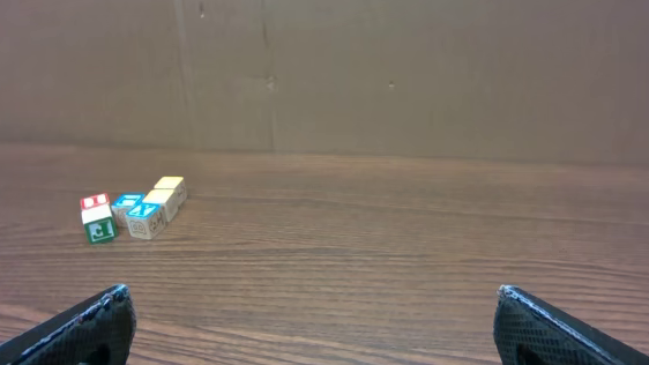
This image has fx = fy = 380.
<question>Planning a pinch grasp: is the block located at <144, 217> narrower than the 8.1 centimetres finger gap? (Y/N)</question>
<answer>Y.</answer>
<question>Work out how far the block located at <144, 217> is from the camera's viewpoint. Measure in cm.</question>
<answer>I'd estimate 42.0 centimetres.</answer>
